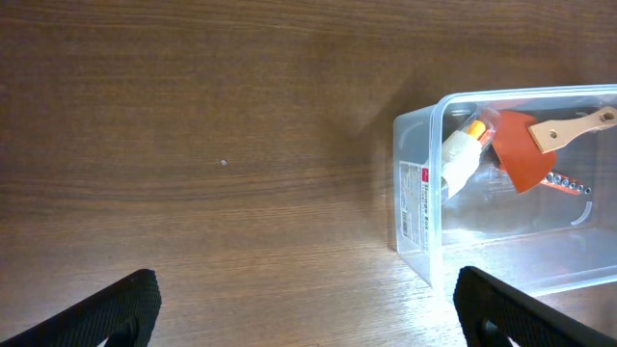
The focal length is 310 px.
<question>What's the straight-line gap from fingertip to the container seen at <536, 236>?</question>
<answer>Around 428 millimetres, I'd say.</answer>
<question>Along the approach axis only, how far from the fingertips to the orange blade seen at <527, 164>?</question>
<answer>Close to 244 millimetres.</answer>
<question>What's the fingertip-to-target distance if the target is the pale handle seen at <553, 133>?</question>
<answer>Looks like 395 millimetres.</answer>
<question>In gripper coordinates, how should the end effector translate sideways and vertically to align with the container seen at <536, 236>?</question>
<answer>Aligning the claw with the container seen at <536, 236> in gripper coordinates takes 294 millimetres to the right and 177 millimetres down.</answer>
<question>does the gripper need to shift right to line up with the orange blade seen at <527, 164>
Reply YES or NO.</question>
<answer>YES.</answer>
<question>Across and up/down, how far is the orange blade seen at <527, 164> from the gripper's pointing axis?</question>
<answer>Move the gripper 242 millimetres to the right and 69 millimetres down.</answer>
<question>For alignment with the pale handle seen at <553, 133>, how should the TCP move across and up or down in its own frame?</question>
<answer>The in-plane displacement from the gripper axis to the pale handle seen at <553, 133> amounts to 282 millimetres to the right and 43 millimetres down.</answer>
